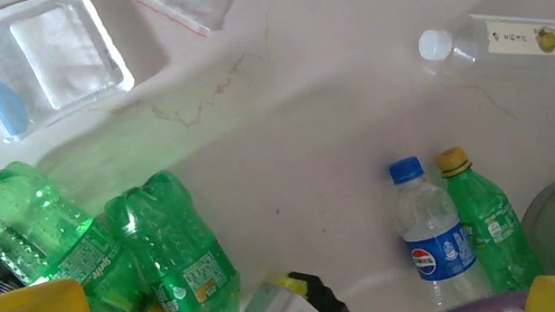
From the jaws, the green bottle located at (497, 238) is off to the right as seen in the photo.
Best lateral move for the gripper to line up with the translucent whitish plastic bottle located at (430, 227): right.
